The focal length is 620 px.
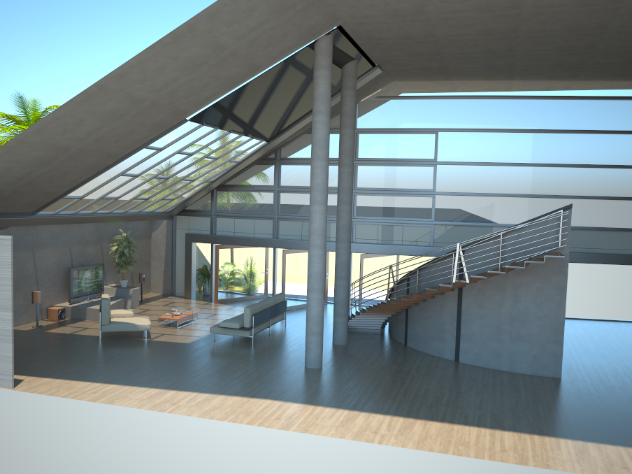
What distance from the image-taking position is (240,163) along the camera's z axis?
1912cm

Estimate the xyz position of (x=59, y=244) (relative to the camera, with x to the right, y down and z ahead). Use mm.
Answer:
(-7347, 211, 17639)

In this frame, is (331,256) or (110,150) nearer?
(110,150)

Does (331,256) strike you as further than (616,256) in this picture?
Yes

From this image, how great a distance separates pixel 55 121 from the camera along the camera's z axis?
10838 mm

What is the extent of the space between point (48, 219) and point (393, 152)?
986 centimetres

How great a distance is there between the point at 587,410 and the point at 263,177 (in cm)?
1231

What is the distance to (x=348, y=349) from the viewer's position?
14844 millimetres

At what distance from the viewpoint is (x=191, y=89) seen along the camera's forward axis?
12231 millimetres

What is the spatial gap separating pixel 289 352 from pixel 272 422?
461 cm

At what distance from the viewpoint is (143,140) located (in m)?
13.7

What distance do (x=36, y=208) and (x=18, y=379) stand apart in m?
4.72

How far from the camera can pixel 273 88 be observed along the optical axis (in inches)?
560

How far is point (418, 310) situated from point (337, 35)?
6612 mm

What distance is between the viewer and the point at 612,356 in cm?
1512

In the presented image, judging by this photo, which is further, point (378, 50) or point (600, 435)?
point (378, 50)

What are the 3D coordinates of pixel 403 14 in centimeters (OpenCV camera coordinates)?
(166, -422, 1185)

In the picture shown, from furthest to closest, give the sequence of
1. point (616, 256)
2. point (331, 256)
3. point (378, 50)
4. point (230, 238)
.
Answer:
point (331, 256) > point (230, 238) > point (616, 256) > point (378, 50)

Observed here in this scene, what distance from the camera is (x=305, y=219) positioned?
64.4ft

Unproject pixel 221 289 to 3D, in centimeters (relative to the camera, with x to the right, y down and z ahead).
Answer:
(-315, 175, 2070)

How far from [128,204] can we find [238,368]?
288 inches

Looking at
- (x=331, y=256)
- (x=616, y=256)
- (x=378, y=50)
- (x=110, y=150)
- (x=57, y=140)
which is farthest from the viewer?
(x=331, y=256)

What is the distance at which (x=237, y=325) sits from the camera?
48.6ft
